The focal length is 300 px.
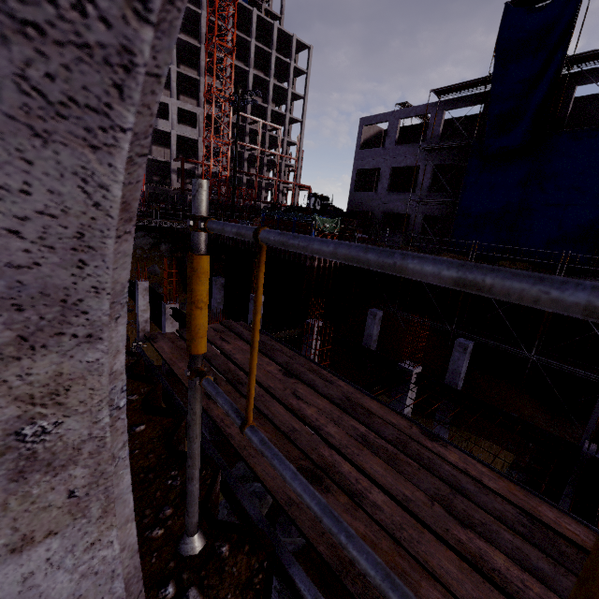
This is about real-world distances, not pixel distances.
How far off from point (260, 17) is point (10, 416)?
213 ft

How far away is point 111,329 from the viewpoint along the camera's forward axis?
572 millimetres

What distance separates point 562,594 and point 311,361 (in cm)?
237

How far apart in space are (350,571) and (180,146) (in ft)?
185

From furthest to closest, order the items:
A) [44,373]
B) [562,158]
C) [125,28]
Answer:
1. [562,158]
2. [44,373]
3. [125,28]

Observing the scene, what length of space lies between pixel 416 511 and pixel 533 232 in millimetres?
22747

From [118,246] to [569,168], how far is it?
955 inches

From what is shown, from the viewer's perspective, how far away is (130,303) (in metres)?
25.7

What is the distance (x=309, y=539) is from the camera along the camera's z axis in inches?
56.6

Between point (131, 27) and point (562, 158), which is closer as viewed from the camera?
point (131, 27)

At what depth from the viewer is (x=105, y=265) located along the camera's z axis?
43 cm

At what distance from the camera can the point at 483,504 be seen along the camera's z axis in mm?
1745

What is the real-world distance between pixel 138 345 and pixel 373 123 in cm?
3187

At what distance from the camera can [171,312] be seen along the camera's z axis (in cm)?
1448

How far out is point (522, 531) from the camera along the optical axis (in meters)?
1.61

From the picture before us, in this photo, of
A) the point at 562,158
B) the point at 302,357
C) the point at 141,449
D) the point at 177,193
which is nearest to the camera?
the point at 141,449

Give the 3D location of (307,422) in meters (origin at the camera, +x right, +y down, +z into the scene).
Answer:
(0.06, 0.93, 2.26)

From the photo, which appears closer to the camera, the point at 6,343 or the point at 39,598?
the point at 6,343

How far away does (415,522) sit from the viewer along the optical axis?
1585 millimetres

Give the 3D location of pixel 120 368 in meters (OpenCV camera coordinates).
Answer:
(-0.38, 0.15, 0.64)

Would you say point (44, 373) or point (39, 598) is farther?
point (39, 598)

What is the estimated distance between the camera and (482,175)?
67.5 feet

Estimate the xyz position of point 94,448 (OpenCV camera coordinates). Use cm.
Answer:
(-40, 30, 59)
